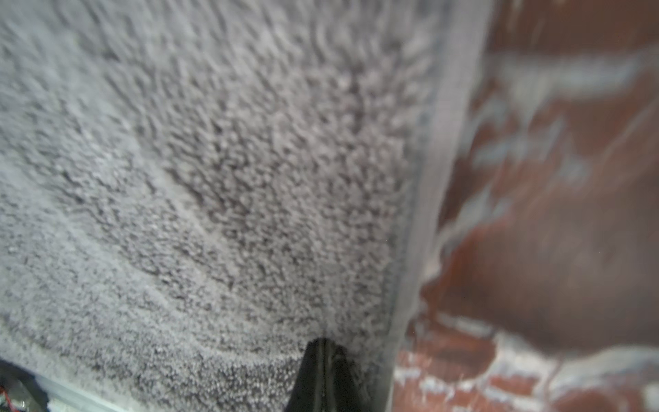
### Could you estimate how far the spot at <69, 180> is from the camera?
3.1 in, roughly.

### Distance of the spot at <313, 336> from the lens?
About 3.9 in from the camera.

### Where along the depth axis is the spot at <236, 351>, counting from the camera?
The spot at <236, 351> sits about 4.5 in away.

### Can you tell me whether the spot at <408, 353> or the spot at <537, 269> is closer to the camera?
The spot at <537, 269> is the nearer one.

### Need depth of the spot at <548, 248> from the camera.
It's 2.6 in away.

### What's the range from the camera to the spot at <58, 298>?
4.9 in from the camera.

### Can you measure the spot at <408, 353> to the spot at <236, 351>?
My estimate is 3.2 in.

